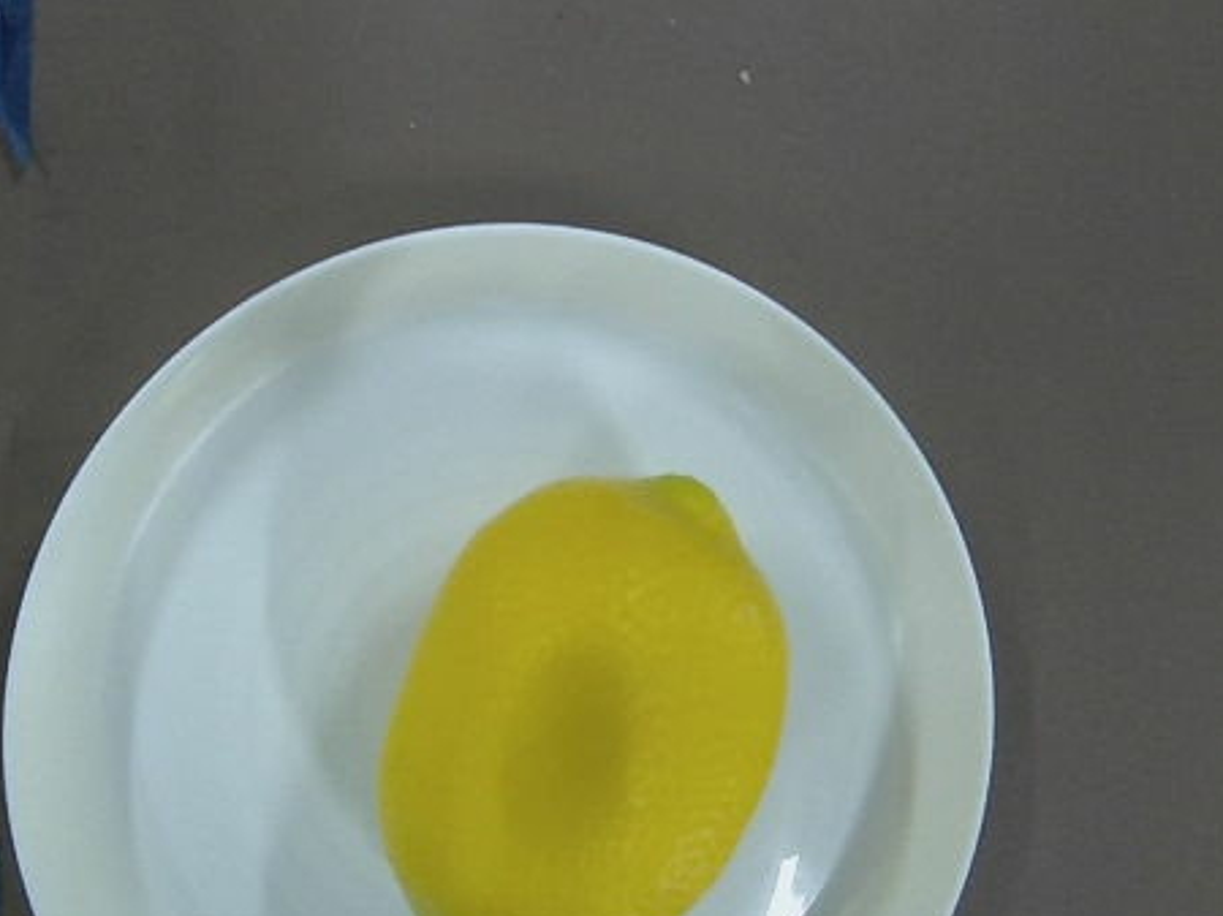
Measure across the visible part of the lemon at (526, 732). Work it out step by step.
True span ≈ 6.4 cm
Edges: (390, 732), (778, 732)
Apparent span = 778 − 390 = 388 px
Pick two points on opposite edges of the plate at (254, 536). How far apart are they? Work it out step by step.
True span ≈ 18.4 cm
Edges: (12, 665), (987, 665)
Apparent span = 987 − 12 = 975 px
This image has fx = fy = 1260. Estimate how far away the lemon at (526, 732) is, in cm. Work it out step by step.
Distance = focal length × true span ÷ apparent span = 1260 × 6.4 ÷ 388 = 20.8 cm
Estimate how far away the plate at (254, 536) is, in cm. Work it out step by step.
Distance = focal length × true span ÷ apparent span = 1260 × 18.4 ÷ 975 = 23.8 cm
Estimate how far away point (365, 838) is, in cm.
24.7
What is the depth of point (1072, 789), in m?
0.266
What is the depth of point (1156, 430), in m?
0.267
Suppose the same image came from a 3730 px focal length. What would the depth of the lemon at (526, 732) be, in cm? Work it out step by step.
Distance = focal length × true span ÷ apparent span = 3730 × 6.4 ÷ 388 = 61.5 cm
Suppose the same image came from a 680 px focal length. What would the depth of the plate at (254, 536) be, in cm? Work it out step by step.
Distance = focal length × true span ÷ apparent span = 680 × 18.4 ÷ 975 = 12.8 cm
